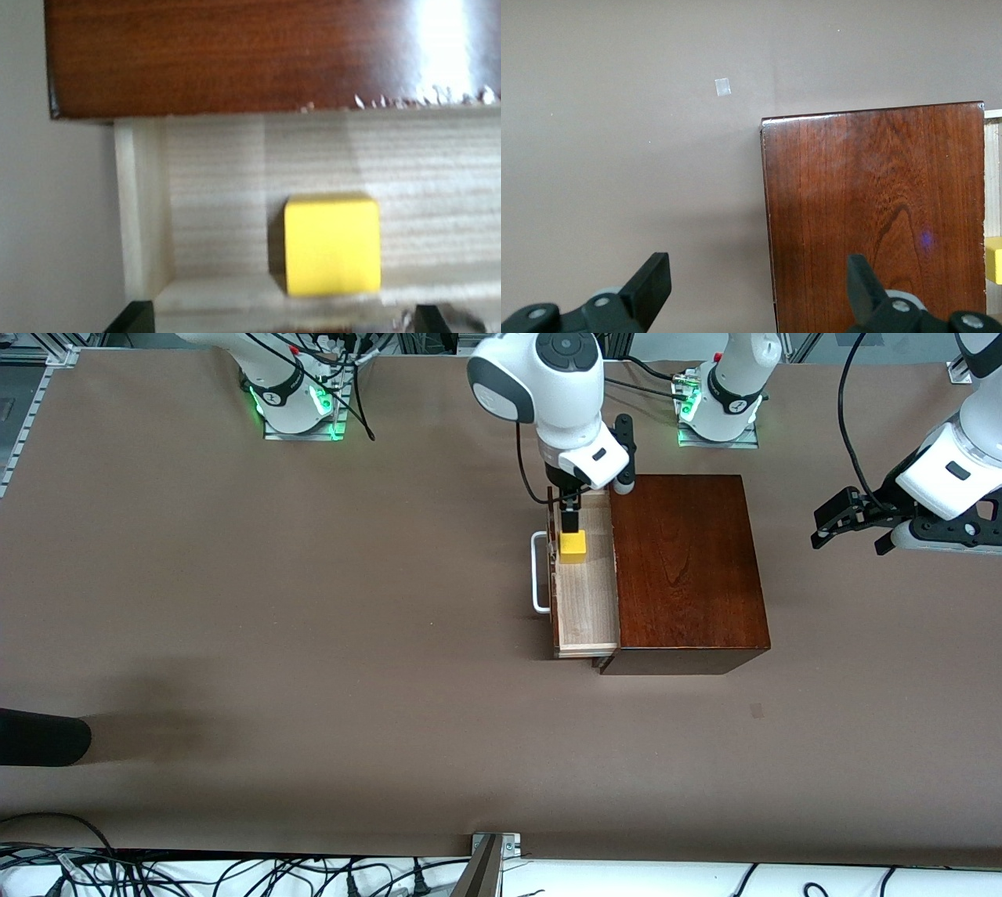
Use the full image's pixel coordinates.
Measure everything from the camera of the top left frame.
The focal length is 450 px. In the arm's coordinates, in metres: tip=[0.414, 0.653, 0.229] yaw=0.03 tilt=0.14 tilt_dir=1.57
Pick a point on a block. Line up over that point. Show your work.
Block: at (334, 244)
Going straight down, the gripper lands at: (296, 271)
Error right in the image ≈ 0.020 m
Error up in the image ≈ 0.013 m
Image right, in the arm's axes = (cos(yaw), sin(yaw)) = (cos(0.03), sin(0.03)) = (1.000, 0.030)
Image up, in the arm's axes = (-sin(yaw), cos(yaw)) = (-0.030, 1.000)
Move = error right × image right + error up × image up = 0.020 × (1.000, 0.030) + 0.013 × (-0.030, 1.000) = (0.020, 0.014) m
New position = tip + move = (0.414, 0.653) + (0.020, 0.014) = (0.434, 0.667) m
Distance to move = √(0.020² + 0.014²) = 0.024 m
Lined up already (within 0.02 m)? 0.024 ≥ 0.02, so no
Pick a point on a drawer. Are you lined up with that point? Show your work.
Drawer: at (465, 186)
Going straight down, the gripper lands at: (296, 271)
Error right in the image ≈ 0.105 m
Error up in the image ≈ 0.040 m
Image right, in the arm's axes = (cos(yaw), sin(yaw)) = (cos(0.03), sin(0.03)) = (1.000, 0.030)
Image up, in the arm's axes = (-sin(yaw), cos(yaw)) = (-0.030, 1.000)
Move = error right × image right + error up × image up = 0.105 × (1.000, 0.030) + 0.040 × (-0.030, 1.000) = (0.104, 0.043) m
New position = tip + move = (0.414, 0.653) + (0.104, 0.043) = (0.518, 0.696) m
Distance to move = √(0.104² + 0.043²) = 0.113 m
Lined up (within 0.02 m)? 0.113 ≥ 0.02, so no
